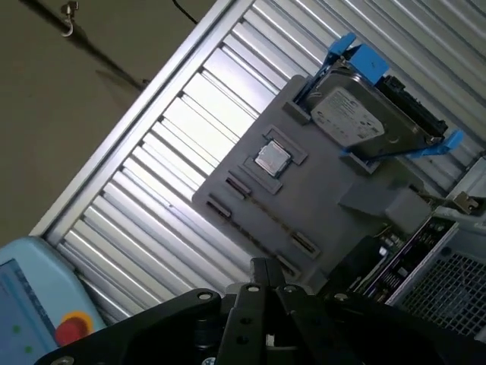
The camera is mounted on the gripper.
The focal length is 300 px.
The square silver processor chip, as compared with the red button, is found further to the right in the image.
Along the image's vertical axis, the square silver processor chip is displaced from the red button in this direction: up.
